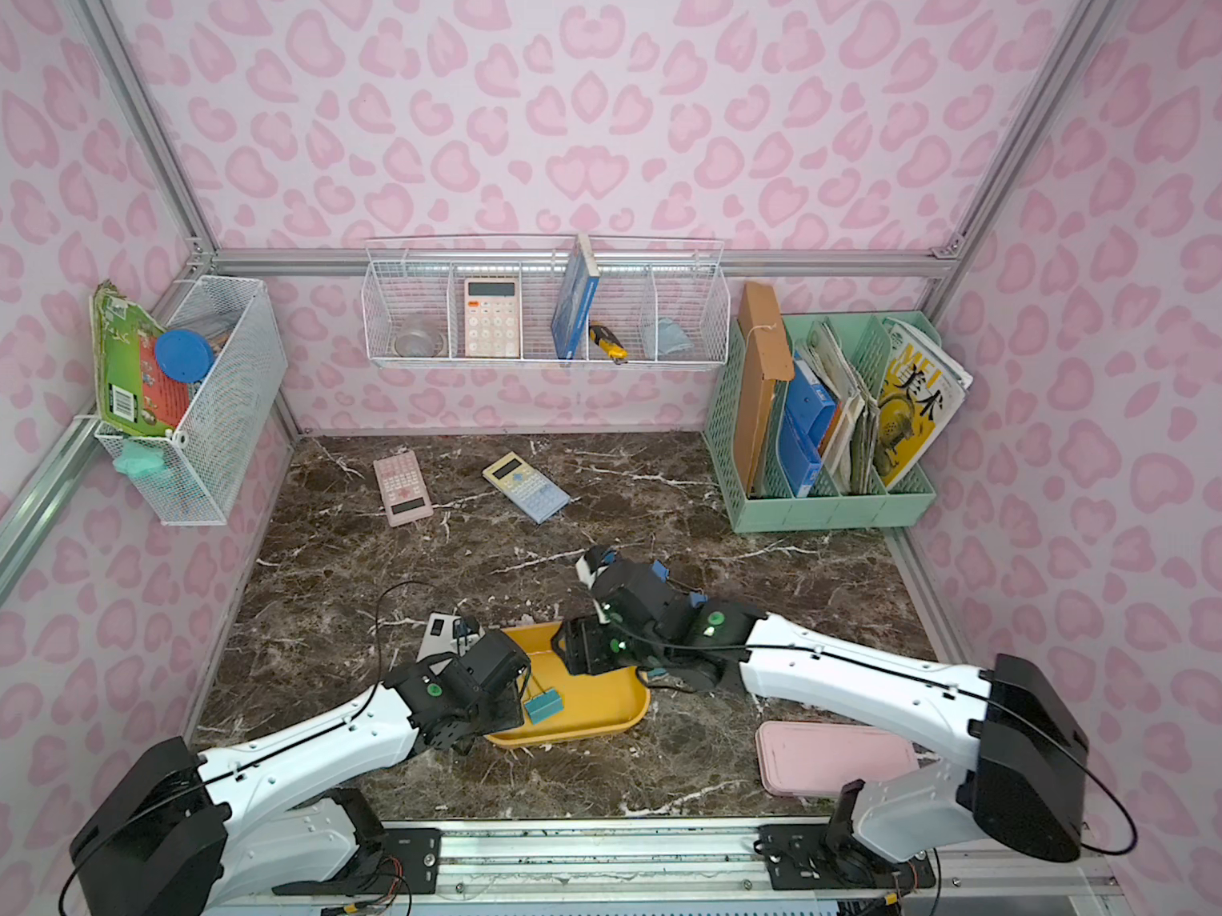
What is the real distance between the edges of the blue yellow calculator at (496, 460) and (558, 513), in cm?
16.6
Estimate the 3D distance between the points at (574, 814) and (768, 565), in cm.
51.1
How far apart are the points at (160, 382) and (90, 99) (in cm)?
35.5
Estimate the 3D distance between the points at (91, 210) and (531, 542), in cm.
76.7
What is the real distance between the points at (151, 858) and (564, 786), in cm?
52.2
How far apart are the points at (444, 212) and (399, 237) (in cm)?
8.4
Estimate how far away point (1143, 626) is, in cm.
70.5
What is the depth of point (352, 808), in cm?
66.0
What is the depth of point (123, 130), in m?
0.79
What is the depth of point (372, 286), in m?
0.98
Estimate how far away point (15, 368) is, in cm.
64.4
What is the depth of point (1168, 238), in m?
0.67
